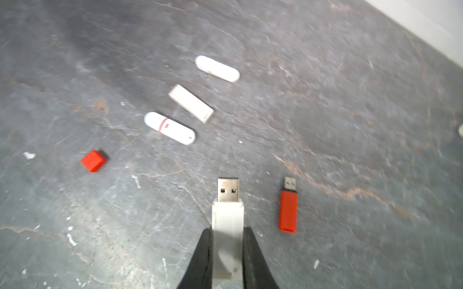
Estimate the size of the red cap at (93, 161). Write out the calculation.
Real size ≈ 1.8 cm
Edge pixels: (87, 154), (99, 168)
Size in the image = √((99 − 87)² + (168 − 154)²) = 18 px
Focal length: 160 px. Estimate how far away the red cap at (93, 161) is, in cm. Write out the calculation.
Depth = focal length × real size ÷ size in the image = 160 × 1.8 ÷ 18 = 16.0 cm
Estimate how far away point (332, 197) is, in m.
0.189
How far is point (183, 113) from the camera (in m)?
0.202
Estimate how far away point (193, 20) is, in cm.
24.4
